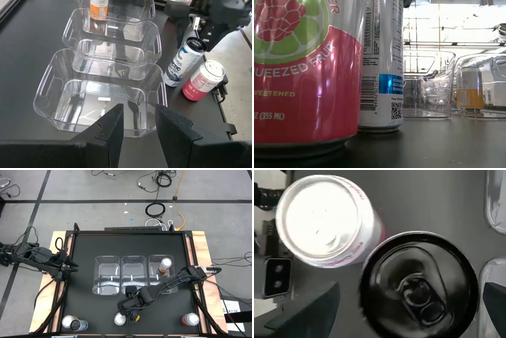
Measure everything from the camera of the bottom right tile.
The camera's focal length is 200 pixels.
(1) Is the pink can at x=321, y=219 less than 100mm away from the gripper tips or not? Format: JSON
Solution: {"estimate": true}
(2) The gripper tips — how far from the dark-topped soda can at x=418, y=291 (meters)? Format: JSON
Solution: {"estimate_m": 0.010}
